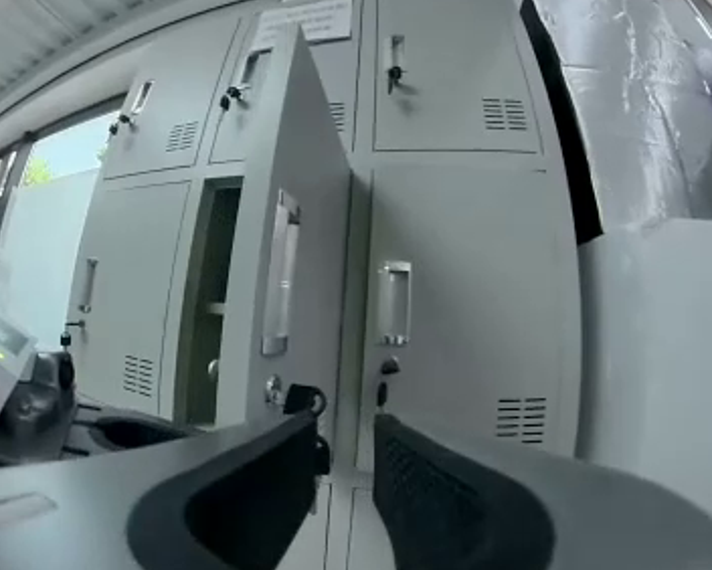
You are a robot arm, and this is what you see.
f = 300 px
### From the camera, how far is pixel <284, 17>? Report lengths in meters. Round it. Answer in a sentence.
Seen from the camera, pixel <284, 17> lies at a depth of 0.52 meters.

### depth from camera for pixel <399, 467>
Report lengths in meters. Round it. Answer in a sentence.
Relative to the camera, pixel <399, 467> sits at a depth of 0.10 meters.

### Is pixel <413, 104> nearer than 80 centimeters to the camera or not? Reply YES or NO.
YES

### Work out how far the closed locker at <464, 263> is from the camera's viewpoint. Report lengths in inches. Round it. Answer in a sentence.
The distance from the camera to the closed locker at <464, 263> is 15 inches.

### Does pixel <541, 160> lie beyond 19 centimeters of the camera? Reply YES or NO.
YES

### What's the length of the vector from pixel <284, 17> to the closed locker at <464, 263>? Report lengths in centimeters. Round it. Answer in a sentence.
The direct distance between pixel <284, 17> and the closed locker at <464, 263> works out to 64 centimeters.

